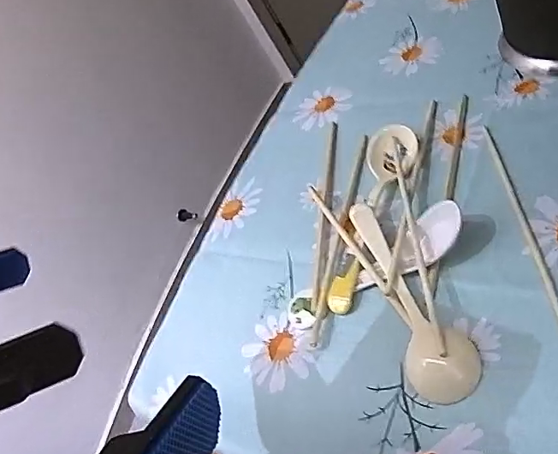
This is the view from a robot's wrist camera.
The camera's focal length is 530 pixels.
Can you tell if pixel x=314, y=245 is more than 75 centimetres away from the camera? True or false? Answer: False
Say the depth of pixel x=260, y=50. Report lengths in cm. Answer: It's about 201.4 centimetres away.
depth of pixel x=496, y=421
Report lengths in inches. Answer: Roughly 10.0 inches.
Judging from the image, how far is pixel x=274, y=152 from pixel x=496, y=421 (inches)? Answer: approx 12.6 inches
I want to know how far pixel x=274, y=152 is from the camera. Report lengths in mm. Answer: Somewhere near 493 millimetres.
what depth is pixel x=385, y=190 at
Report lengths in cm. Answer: The camera is 39.4 centimetres from pixel x=385, y=190.
